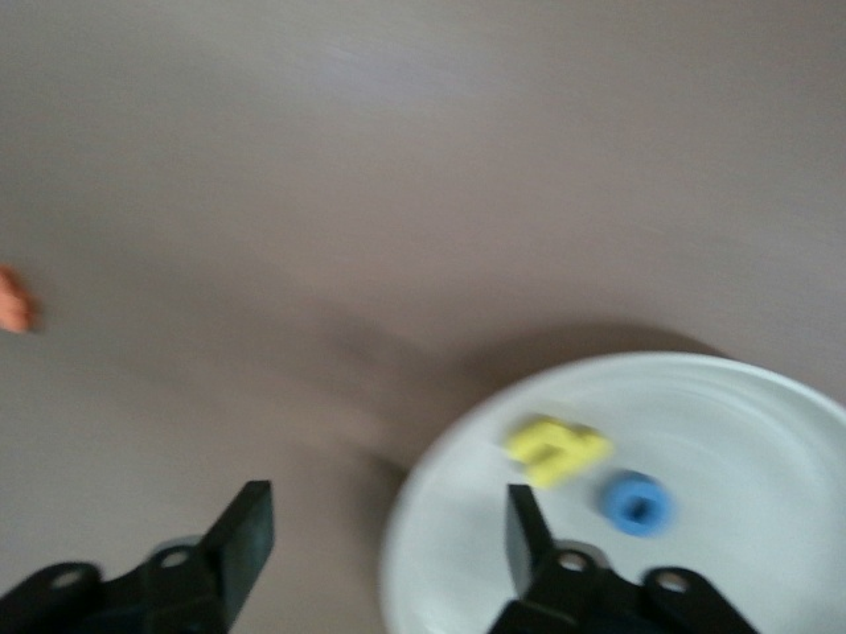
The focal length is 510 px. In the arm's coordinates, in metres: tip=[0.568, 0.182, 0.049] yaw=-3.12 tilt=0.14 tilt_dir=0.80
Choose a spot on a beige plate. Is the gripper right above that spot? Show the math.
Beige plate: pixel (740, 437)
Spot straight below the gripper: (412, 433)
Gap right in the image: about 0.128 m
Gap up in the image: about 0.006 m
Image right, in the arm's axes = (cos(yaw), sin(yaw)) = (cos(-3.12), sin(-3.12)) = (-1.000, -0.022)
Image up, in the arm's axes = (-sin(yaw), cos(yaw)) = (0.022, -1.000)
Move = gap right * image right + gap up * image up = 0.128 * (-1.000, -0.022) + 0.006 * (0.022, -1.000) = (-0.128, -0.009) m
New position = tip + move = (0.568, 0.182) + (-0.128, -0.009) = (0.440, 0.173) m
Distance to move = sqrt((-0.128)^2 + (-0.009)^2) = 0.128 m
Lined up (within 0.02 m)? 0.128 >= 0.02, so no
